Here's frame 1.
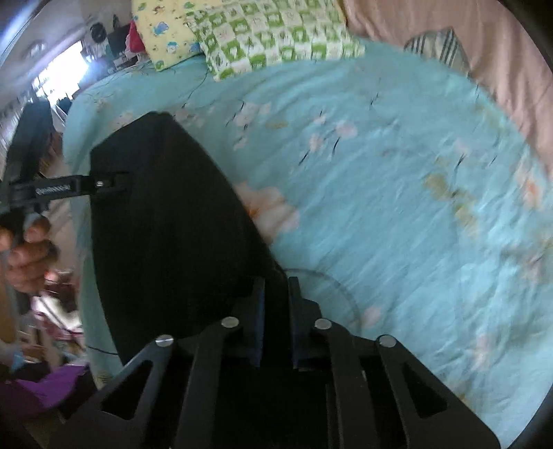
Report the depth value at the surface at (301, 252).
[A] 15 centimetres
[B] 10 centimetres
A
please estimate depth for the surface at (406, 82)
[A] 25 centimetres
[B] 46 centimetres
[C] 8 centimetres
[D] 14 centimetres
A
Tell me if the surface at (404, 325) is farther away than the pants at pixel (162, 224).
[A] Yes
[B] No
B
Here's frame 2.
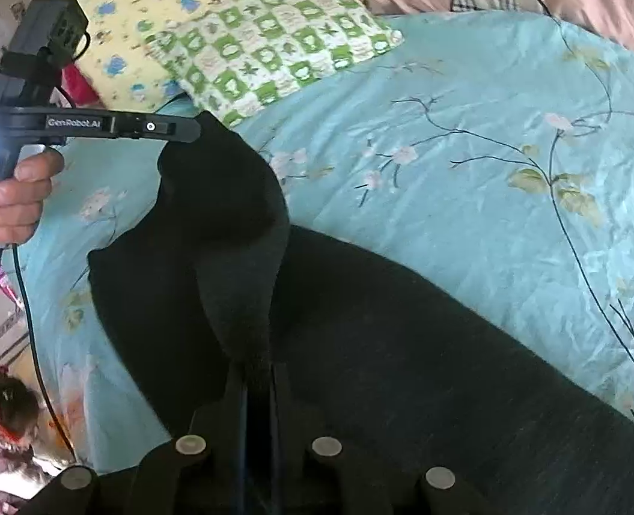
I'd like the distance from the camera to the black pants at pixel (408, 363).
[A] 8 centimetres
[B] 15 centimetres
B
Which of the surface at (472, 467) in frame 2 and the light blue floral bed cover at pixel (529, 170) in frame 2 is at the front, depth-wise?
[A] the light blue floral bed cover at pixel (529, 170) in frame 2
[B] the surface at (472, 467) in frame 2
B
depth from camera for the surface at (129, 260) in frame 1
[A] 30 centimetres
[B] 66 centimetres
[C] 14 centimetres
C
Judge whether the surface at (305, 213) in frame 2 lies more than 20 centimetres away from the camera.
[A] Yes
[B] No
A
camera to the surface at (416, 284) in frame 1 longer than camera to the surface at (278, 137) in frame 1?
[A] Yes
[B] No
B
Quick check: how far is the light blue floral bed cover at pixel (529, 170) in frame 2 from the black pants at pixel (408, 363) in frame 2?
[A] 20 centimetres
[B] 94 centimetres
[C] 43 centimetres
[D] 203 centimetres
A
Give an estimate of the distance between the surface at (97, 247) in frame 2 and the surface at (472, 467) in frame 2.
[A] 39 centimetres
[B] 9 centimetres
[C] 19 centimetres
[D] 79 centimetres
A
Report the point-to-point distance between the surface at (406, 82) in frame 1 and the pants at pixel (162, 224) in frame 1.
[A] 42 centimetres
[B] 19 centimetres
A
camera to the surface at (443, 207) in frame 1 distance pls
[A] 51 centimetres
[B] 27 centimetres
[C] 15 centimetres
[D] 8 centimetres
C
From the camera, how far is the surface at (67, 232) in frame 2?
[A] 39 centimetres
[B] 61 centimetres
A
